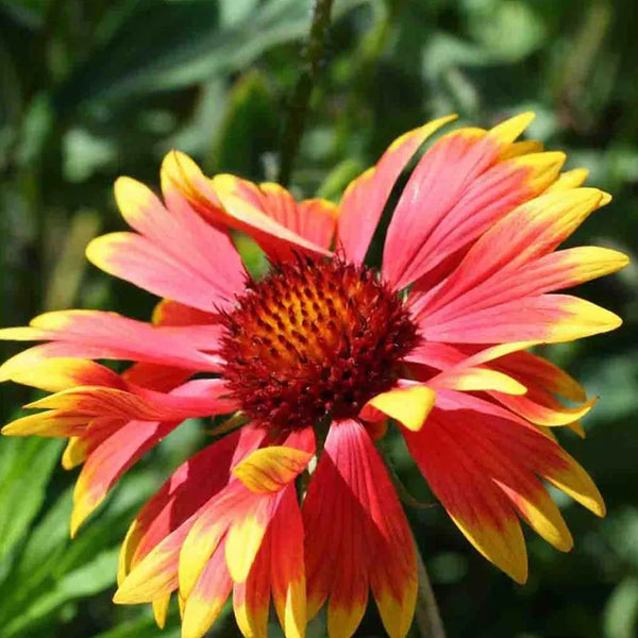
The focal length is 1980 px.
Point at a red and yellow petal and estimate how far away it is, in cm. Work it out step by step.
Pixel: (498, 477)
Edges: (432, 414), (570, 546)
Size in pixels = √((570 − 432)² + (546 − 414)²) = 191 px
Real size ≈ 2.1 cm
Depth = focal length × real size ÷ size in pixels = 1980 × 2.1 ÷ 191 = 21.8 cm
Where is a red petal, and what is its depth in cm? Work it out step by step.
Pixel: (376, 191)
Edges: (340, 247), (442, 117)
Size in pixels = √((442 − 340)² + (247 − 117)²) = 165 px
Real size ≈ 2.2 cm
Depth = focal length × real size ÷ size in pixels = 1980 × 2.2 ÷ 165 = 26.4 cm
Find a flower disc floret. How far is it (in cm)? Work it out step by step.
Pixel: (314, 341)
Edges: (224, 378), (401, 305)
Size in pixels = √((401 − 224)² + (378 − 305)²) = 191 px
Real size ≈ 2.4 cm
Depth = focal length × real size ÷ size in pixels = 1980 × 2.4 ÷ 191 = 24.9 cm
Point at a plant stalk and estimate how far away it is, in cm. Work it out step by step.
Pixel: (426, 604)
Edges: (415, 542), (432, 637)
Size in pixels = √((432 − 415)² + (637 − 542)²) = 97 px
Real size ≈ 1.1 cm
Depth = focal length × real size ÷ size in pixels = 1980 × 1.1 ÷ 97 = 22.5 cm
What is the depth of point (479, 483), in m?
0.222
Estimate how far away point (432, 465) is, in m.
0.224
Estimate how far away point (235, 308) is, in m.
0.259
